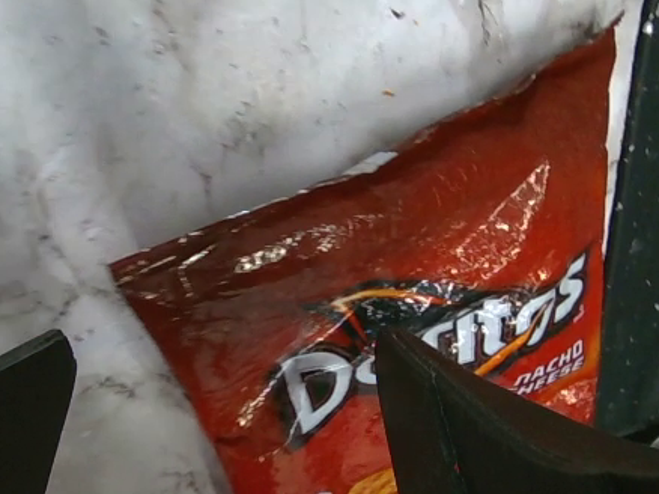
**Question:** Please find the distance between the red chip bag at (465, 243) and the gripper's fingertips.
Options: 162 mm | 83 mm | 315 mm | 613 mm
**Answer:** 83 mm

